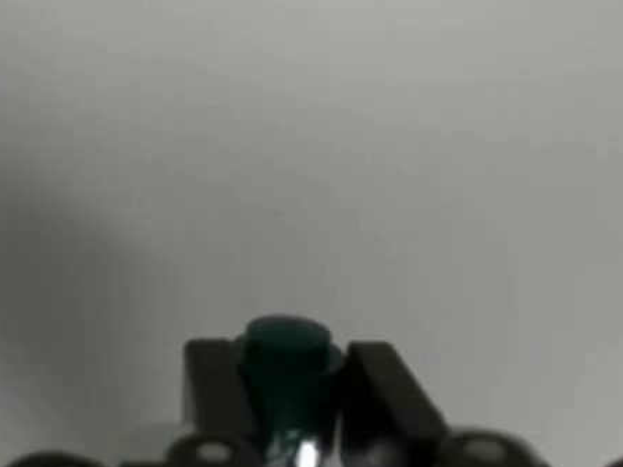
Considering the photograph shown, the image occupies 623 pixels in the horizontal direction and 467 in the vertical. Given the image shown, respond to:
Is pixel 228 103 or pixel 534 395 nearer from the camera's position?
pixel 228 103

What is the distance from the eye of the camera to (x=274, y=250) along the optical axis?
0.665 feet

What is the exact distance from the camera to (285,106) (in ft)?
0.658

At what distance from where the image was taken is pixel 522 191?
21.5 centimetres

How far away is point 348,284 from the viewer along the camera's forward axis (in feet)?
0.680

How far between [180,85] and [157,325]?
47 mm

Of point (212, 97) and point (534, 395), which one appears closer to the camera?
point (212, 97)

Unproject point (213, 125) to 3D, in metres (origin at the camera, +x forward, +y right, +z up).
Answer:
(0.197, -0.019, 0.021)

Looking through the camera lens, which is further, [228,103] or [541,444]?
[541,444]

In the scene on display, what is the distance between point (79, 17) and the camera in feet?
0.618

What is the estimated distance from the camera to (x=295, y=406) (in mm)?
161

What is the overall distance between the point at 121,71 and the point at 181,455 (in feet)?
0.296

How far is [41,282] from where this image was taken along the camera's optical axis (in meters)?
0.191

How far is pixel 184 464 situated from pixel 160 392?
77 millimetres

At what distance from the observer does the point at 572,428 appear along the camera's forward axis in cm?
22.3

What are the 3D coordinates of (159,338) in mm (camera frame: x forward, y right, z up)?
(198, -30, -21)

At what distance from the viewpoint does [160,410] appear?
0.200 m

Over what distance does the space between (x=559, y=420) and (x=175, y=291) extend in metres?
0.085

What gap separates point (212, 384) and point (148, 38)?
0.245 ft

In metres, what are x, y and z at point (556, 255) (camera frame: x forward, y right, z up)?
(0.218, 0.048, -0.005)
